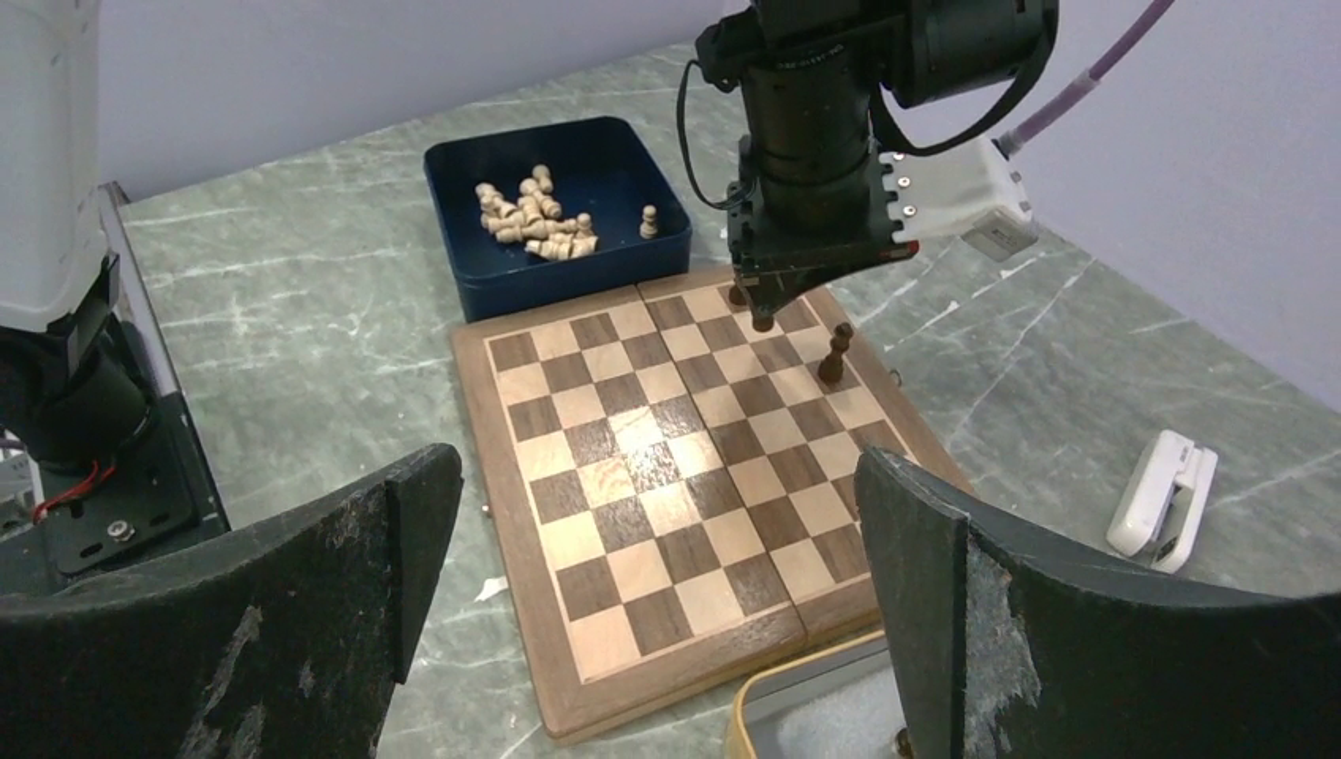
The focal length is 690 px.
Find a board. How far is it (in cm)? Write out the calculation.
Position in the image: (668, 441)
Opposite edges: (499, 539), (929, 432)
Apparent size = √((929 − 499)² + (539 − 432)²) = 443 px
Physical size ≈ 28.5 cm
Depth = focal length × physical size / apparent size = 690 × 28.5 / 443 = 44.4 cm
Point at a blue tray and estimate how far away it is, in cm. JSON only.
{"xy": [612, 182], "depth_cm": 65.5}
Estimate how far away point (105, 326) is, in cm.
38.8
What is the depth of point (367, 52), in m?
0.66
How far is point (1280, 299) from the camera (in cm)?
52.9
